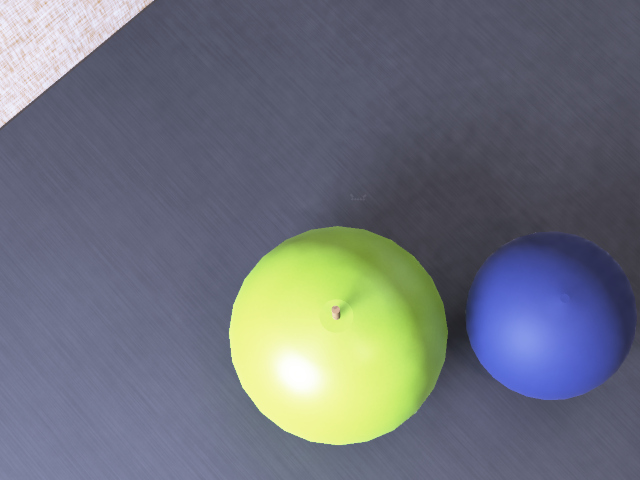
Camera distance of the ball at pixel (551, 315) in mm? Depth: 352 millimetres.
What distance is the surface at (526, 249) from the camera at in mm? About 366 millimetres.
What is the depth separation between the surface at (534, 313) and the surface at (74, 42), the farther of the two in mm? The surface at (74, 42) is 824 millimetres farther back.
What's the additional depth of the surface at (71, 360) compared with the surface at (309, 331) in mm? Something like 67 millimetres.
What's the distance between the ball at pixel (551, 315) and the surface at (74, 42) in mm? I get 918 millimetres.
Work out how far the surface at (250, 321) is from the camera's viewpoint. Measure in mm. It's roughly 354 millimetres from the lens.
